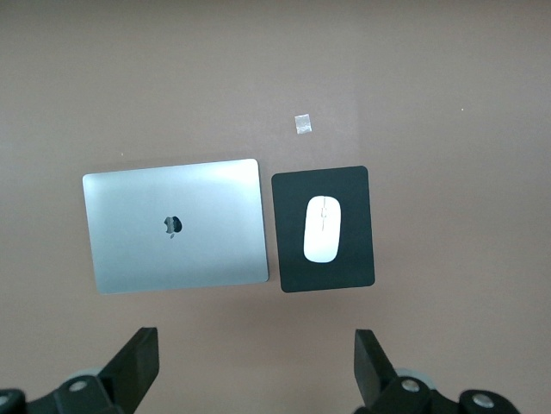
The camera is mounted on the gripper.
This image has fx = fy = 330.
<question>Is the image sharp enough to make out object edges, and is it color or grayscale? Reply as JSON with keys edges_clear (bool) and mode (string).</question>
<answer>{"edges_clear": true, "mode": "color"}</answer>
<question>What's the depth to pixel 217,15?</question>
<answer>About 54.7 cm.</answer>
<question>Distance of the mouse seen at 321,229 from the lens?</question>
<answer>About 55.2 cm.</answer>
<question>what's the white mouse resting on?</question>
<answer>a dark mouse pad</answer>
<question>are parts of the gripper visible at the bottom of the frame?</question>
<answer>Yes, two black gripper parts show at the bottom corners.</answer>
